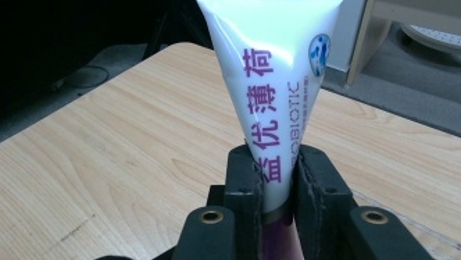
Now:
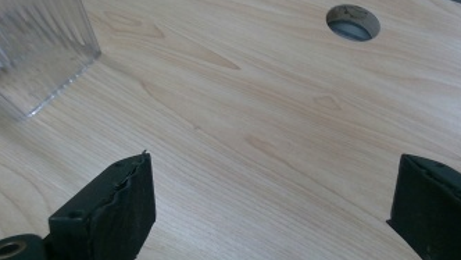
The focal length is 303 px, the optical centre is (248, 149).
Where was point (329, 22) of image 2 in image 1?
out of view
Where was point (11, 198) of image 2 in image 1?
out of view
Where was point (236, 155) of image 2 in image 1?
out of view
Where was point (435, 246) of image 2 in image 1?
on the gripper
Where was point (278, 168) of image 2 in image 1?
out of view
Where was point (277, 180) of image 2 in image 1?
out of view
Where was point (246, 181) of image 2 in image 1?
out of view
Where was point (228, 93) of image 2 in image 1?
out of view
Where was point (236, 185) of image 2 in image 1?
out of view
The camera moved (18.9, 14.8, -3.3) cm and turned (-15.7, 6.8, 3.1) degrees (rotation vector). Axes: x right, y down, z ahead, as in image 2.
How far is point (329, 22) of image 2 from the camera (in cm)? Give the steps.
Same point in image 1: out of view, so can't triangulate
Depth ~ 28.2 cm
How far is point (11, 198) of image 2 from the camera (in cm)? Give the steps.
Same point in image 1: out of view, so can't triangulate
Depth ~ 18.0 cm
